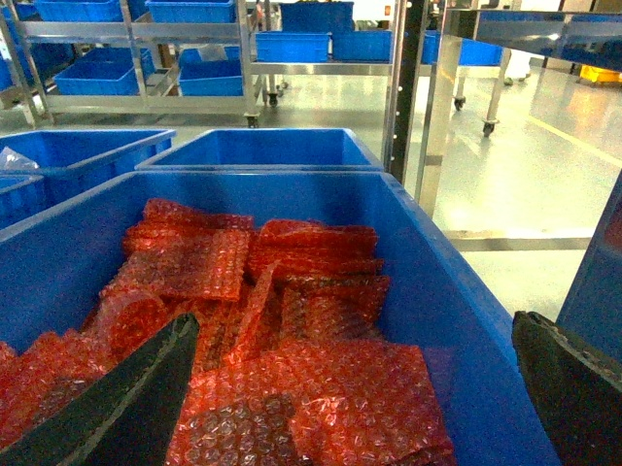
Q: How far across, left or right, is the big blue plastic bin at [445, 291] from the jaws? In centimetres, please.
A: 7.1 centimetres right
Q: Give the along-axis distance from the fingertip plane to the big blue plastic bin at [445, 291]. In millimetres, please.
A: Approximately 126 millimetres
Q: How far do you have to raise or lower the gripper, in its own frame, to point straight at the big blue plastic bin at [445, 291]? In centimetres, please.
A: 8.3 centimetres down
